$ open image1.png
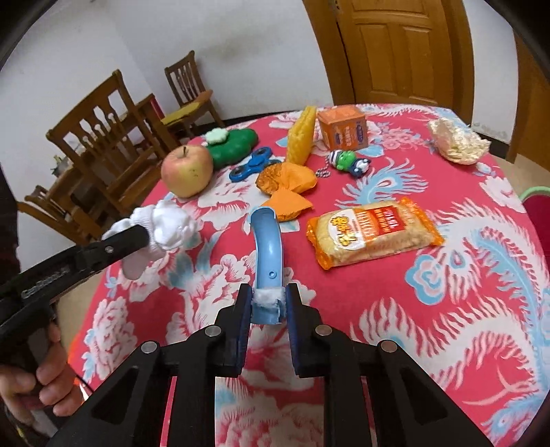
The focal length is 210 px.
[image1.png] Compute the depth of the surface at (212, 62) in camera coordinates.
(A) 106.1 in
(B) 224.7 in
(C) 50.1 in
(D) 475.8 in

C

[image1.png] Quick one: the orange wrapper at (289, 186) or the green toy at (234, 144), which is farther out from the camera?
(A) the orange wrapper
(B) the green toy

B

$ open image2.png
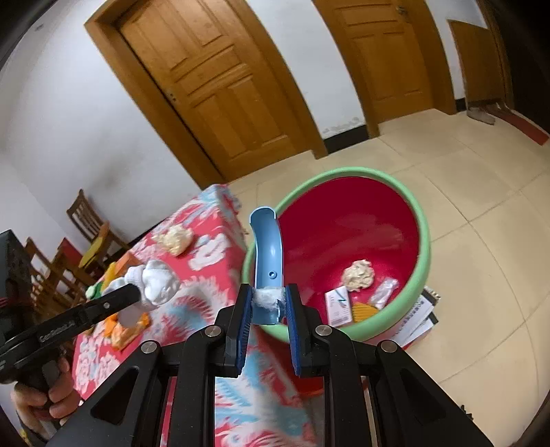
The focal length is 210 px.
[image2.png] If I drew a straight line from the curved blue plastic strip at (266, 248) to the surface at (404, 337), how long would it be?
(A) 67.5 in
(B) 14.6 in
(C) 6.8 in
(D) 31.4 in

B

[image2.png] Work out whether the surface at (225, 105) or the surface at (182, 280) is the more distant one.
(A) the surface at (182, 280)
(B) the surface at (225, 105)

B

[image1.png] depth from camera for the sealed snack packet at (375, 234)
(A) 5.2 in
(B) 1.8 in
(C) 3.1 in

A

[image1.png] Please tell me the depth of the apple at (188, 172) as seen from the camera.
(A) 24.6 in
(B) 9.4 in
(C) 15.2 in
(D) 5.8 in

B

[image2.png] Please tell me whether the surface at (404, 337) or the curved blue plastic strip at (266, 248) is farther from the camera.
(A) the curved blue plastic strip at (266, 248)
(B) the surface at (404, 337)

B

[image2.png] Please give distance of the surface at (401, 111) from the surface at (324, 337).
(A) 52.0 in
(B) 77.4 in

B

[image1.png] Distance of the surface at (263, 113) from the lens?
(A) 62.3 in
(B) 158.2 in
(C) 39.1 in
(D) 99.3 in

A

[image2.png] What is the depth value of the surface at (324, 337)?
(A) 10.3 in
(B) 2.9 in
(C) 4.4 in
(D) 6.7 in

B

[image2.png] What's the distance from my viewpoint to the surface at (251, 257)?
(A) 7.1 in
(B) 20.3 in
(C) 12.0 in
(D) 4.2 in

C

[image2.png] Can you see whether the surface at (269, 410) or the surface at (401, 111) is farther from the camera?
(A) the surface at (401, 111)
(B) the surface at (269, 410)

A

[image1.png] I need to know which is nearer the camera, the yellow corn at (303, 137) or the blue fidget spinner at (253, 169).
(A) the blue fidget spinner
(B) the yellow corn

B

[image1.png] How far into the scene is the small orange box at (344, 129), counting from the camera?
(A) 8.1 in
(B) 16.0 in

A

